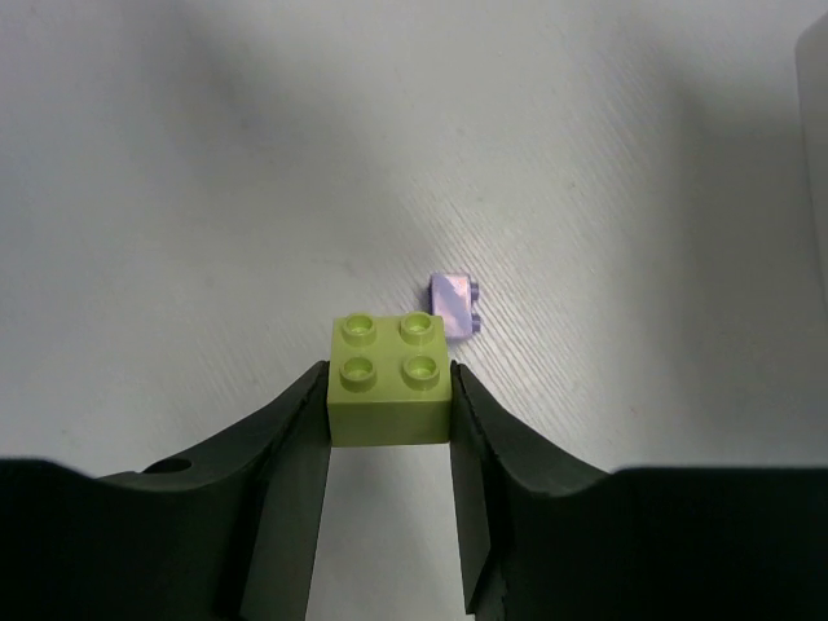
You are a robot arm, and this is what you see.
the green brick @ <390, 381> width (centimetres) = 3.2
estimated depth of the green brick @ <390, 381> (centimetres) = 13.2
